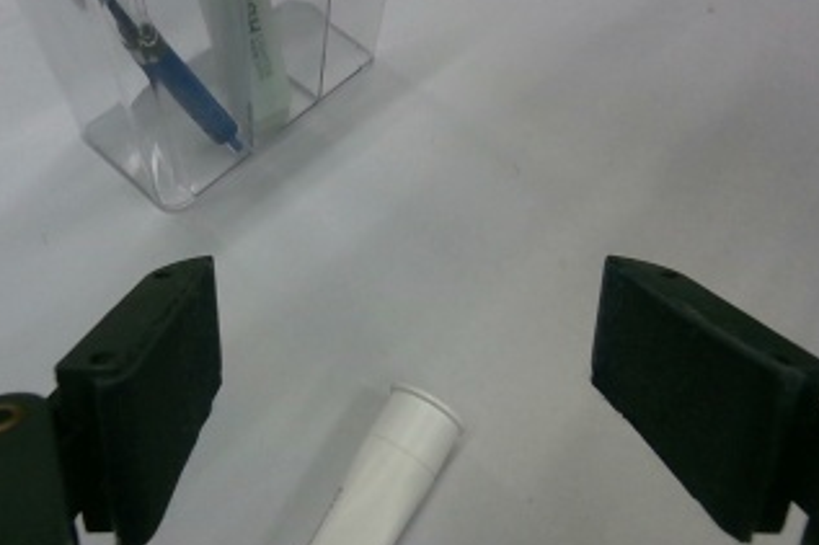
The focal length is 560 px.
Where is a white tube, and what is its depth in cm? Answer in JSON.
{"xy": [412, 437], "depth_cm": 16.4}
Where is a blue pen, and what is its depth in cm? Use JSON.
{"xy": [153, 55], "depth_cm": 15.5}
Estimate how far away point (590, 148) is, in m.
0.259
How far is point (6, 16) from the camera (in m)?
0.255
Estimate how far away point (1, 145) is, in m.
0.222
